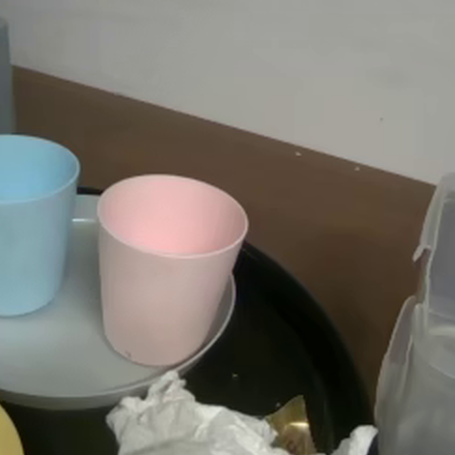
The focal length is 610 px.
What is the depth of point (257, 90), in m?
0.640
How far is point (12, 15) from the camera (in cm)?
71.2
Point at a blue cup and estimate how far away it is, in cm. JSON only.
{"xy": [2, 175], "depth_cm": 35.3}
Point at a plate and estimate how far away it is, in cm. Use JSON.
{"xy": [40, 358], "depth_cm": 32.7}
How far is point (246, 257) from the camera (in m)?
0.411
